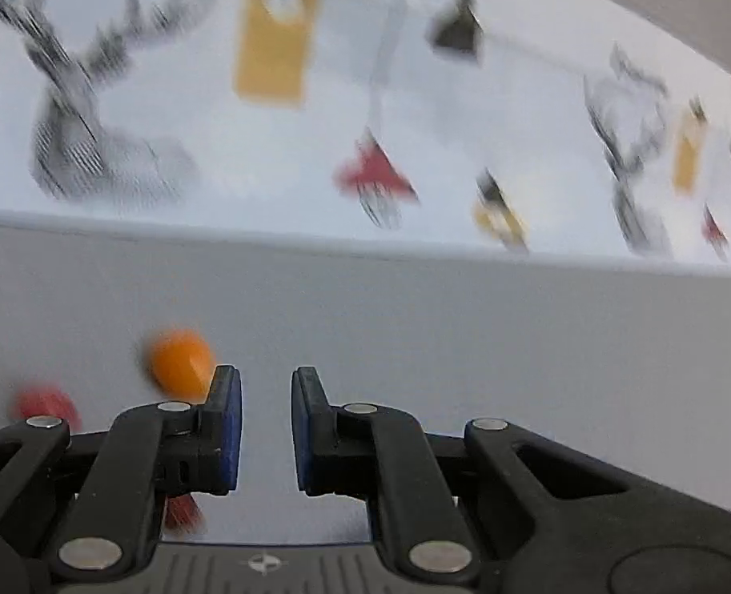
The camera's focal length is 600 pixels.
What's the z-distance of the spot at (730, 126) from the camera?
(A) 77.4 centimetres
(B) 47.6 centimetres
(A)
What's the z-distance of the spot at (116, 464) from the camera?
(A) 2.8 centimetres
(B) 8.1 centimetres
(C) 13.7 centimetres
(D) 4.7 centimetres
(B)
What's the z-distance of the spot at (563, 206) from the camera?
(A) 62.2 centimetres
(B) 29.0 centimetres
(A)
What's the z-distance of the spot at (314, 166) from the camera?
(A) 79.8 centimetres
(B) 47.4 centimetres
(B)
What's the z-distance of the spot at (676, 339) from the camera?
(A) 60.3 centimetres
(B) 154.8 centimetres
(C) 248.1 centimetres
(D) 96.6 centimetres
(A)
